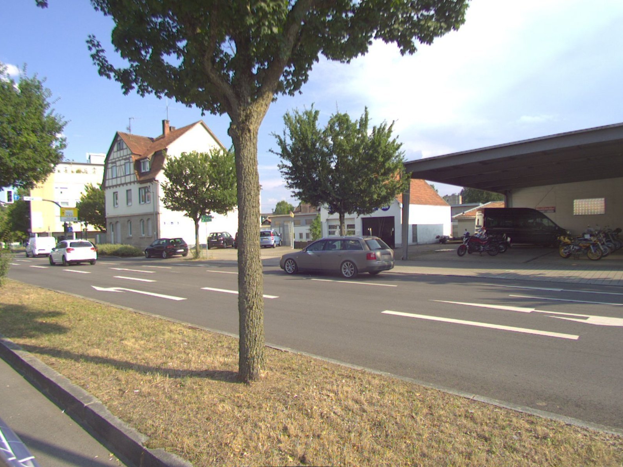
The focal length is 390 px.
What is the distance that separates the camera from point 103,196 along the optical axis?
47827mm

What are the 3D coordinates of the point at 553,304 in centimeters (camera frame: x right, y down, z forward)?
(493, 141, 802)

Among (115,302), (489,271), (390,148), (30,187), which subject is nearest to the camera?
(115,302)

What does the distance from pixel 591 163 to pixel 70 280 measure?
2587cm

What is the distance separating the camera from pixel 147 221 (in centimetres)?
3605

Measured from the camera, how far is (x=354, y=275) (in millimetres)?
13325

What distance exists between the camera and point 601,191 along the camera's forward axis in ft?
100

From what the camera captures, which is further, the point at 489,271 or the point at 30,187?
the point at 489,271

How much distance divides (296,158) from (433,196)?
79.6 feet

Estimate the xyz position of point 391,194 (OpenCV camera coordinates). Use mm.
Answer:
(3557, -1686, 17295)

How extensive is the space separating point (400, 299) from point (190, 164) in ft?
60.9

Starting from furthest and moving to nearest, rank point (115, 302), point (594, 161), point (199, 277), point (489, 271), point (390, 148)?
point (594, 161)
point (390, 148)
point (199, 277)
point (489, 271)
point (115, 302)

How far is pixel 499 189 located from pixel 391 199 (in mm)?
18591

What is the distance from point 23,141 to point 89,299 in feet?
13.7

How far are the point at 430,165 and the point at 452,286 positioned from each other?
9181 millimetres

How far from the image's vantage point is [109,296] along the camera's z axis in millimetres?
10009

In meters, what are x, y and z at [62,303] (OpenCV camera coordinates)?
(-5.26, 1.44, 8.08)

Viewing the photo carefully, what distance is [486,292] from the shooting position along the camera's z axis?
386 inches

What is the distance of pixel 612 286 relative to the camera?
10614 millimetres

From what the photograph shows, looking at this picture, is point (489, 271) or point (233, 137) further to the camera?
point (489, 271)

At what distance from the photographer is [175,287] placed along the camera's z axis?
38.7 feet

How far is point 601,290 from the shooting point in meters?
9.96

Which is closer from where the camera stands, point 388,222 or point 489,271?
point 489,271
